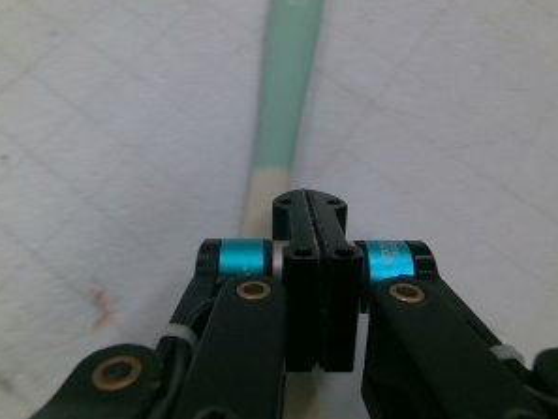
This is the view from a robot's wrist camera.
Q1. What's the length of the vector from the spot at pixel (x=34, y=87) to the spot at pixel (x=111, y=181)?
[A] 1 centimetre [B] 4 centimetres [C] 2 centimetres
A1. [B]

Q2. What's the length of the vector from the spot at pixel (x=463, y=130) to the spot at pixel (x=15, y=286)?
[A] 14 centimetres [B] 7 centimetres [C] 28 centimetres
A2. [A]

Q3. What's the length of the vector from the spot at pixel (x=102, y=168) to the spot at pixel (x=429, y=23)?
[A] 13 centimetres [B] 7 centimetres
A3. [A]

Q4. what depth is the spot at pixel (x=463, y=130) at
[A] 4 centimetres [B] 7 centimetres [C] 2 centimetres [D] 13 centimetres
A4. [D]

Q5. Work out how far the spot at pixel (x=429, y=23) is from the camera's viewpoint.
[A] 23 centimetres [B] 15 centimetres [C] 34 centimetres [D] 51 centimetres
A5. [B]

